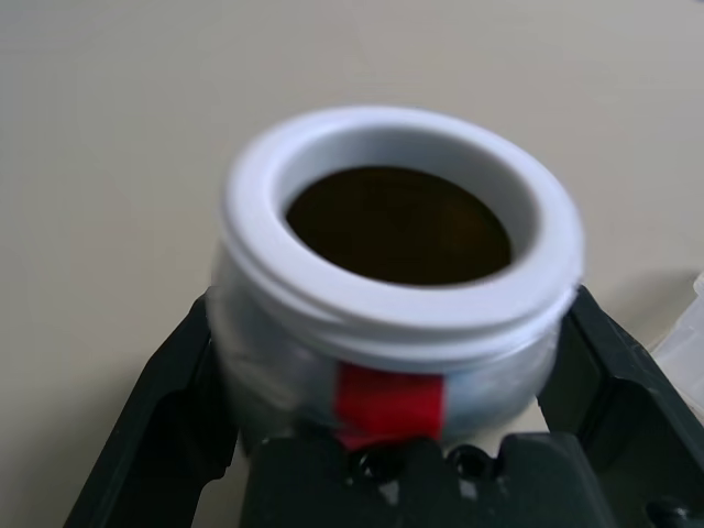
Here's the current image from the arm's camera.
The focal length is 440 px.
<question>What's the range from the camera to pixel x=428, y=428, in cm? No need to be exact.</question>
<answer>~7 centimetres</answer>
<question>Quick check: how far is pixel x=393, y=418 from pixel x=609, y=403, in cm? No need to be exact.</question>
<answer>~4 centimetres</answer>
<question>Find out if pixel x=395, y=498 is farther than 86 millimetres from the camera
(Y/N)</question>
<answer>N</answer>
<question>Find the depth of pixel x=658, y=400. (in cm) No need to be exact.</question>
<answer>~7 centimetres</answer>
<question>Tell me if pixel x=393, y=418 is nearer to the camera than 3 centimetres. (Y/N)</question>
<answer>N</answer>
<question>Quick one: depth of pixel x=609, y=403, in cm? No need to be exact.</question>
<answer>~8 centimetres</answer>
